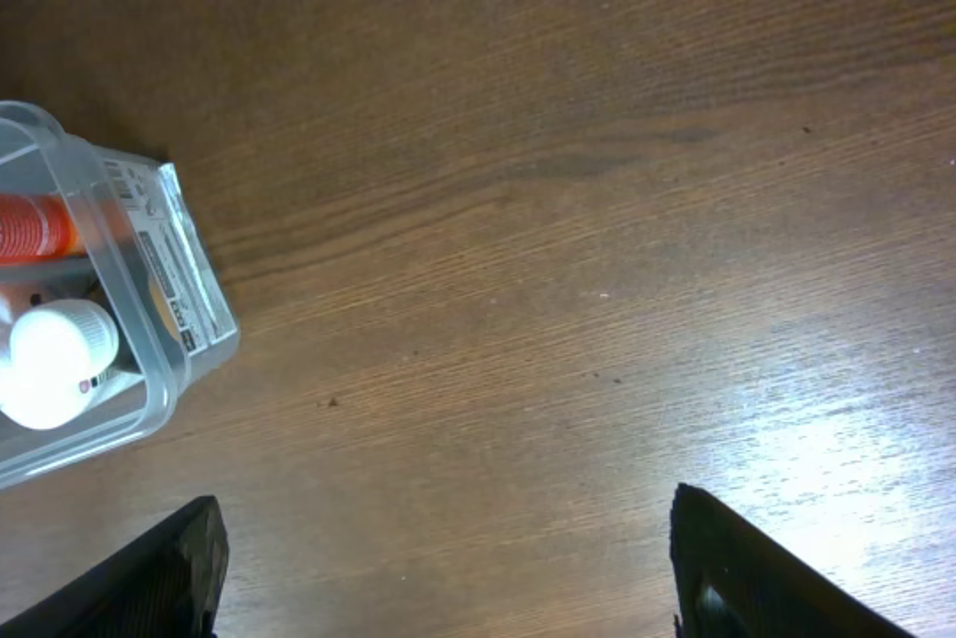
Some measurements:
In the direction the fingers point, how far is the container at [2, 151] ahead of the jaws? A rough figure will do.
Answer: approx. 15 centimetres
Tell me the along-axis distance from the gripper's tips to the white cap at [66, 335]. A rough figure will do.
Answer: approx. 11 centimetres
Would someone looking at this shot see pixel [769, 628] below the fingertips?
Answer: yes
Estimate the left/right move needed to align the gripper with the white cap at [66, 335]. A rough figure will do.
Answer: left: 13 centimetres
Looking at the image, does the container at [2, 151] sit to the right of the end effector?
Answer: no
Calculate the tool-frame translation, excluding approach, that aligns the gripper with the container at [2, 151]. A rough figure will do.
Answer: left: 16 centimetres / up: 4 centimetres
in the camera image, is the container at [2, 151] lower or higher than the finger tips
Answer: higher
